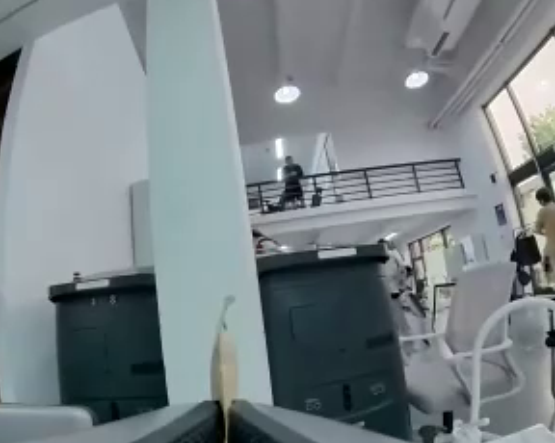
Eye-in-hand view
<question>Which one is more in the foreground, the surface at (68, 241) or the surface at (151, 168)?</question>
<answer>the surface at (151, 168)</answer>
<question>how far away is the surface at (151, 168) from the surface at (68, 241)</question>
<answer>1000 millimetres</answer>
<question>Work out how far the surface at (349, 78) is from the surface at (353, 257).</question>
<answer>5930 millimetres</answer>
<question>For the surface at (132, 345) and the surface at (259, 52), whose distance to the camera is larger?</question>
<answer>the surface at (259, 52)</answer>
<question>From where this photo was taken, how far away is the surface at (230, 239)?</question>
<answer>592 millimetres</answer>
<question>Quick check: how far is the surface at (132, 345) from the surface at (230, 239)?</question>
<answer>567 millimetres</answer>
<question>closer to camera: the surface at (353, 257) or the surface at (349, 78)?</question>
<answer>the surface at (353, 257)</answer>
